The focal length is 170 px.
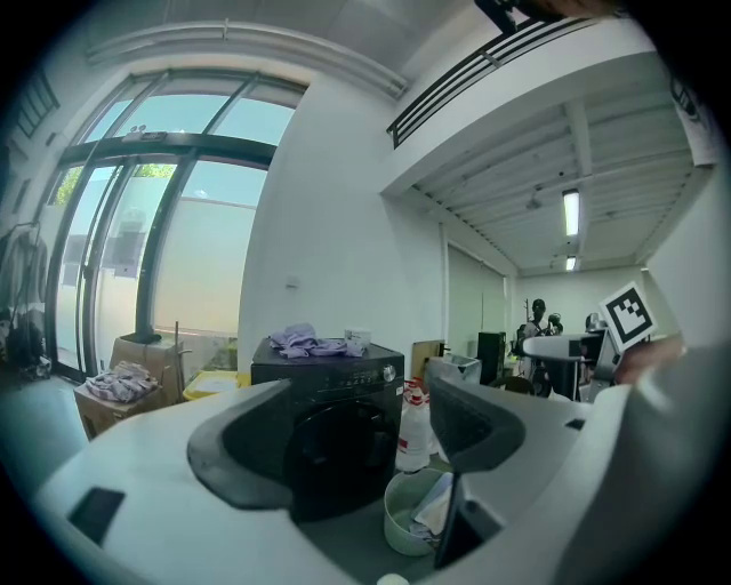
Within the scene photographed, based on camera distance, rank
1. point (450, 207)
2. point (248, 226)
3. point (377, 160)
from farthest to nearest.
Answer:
point (450, 207) → point (377, 160) → point (248, 226)

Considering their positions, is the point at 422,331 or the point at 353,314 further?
the point at 422,331

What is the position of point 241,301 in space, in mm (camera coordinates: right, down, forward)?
(-897, 40, 1114)

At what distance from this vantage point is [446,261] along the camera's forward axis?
235.8 cm

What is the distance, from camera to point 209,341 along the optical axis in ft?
4.016

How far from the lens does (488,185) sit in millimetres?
1668

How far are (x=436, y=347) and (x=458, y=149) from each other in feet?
7.209

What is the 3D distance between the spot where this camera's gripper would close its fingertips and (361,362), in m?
0.538

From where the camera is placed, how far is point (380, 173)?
6.085ft

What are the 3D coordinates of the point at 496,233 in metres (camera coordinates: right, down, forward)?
(2.576, -1.205, 2.751)

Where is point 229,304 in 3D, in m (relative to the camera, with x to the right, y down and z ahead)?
(-1.210, 0.080, 1.319)

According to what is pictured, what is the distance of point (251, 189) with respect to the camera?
57.12 inches

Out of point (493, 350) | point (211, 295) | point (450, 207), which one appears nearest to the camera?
point (211, 295)

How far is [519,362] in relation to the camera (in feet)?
10.617

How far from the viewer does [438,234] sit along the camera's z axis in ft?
7.765

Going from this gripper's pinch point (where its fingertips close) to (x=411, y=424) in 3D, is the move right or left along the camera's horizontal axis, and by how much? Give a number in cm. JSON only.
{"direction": "right", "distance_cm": 30.3}

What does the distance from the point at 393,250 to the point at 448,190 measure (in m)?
1.198

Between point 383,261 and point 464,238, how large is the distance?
1936 millimetres

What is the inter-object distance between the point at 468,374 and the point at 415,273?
1.319 m

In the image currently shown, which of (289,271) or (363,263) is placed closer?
(289,271)

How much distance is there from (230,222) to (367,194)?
4.729 ft

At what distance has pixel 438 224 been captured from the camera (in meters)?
2.390

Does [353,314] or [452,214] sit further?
[452,214]

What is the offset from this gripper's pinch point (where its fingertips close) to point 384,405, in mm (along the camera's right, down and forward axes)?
(78, 402, 531)

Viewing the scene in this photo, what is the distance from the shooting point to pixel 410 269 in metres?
1.999

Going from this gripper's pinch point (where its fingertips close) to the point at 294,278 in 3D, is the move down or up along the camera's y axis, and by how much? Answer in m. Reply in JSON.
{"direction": "up", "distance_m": 0.193}

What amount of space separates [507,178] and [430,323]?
207.4cm
